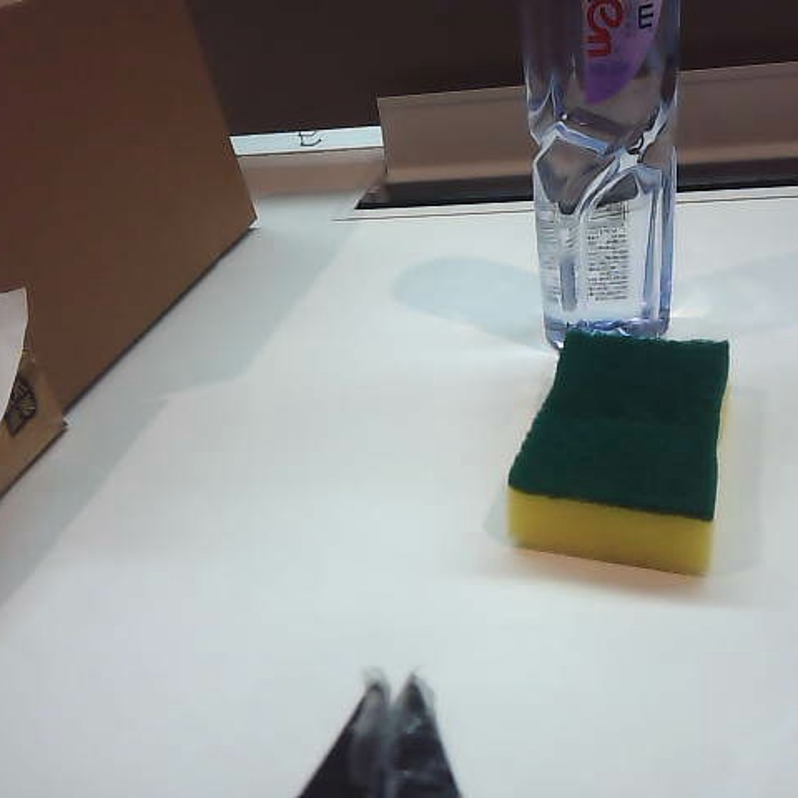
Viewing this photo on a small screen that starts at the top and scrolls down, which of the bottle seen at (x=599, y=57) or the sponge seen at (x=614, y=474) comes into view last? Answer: the sponge
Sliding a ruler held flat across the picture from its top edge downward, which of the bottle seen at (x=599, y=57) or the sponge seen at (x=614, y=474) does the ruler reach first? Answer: the bottle
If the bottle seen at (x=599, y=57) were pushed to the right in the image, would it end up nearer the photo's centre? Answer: no
